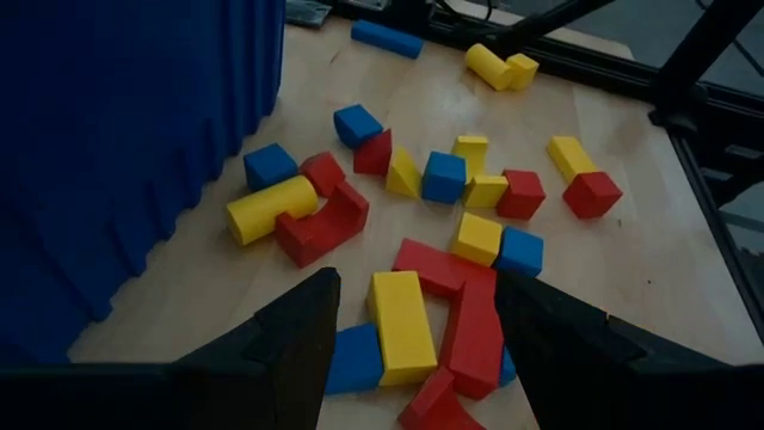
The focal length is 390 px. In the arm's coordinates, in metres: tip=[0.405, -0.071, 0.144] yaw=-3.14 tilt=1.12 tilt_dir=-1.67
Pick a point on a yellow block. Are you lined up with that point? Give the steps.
Yellow block: pixel (400, 317)
Where the gripper would land if lowered vertically: below the picture
Error right in the picture ≈ 0.021 m
Error up in the picture ≈ 0.054 m
Picture right, in the arm's axes = (cos(yaw), sin(yaw)) = (cos(-3.14), sin(-3.14)) = (-1.000, -0.002)
Picture up, in the arm's axes = (-sin(yaw), cos(yaw)) = (0.002, -1.000)
Move = error right × picture right + error up × picture up = 0.021 × (-1.000, -0.002) + 0.054 × (0.002, -1.000) = (-0.021, -0.054) m
Goal = tip + move = (0.405, -0.071) + (-0.021, -0.054) = (0.384, -0.125) m
Length of the move = √((-0.021)² + (-0.054)²) = 0.058 m
Lined up (within 0.02 m)? 0.058 ≥ 0.02, so no
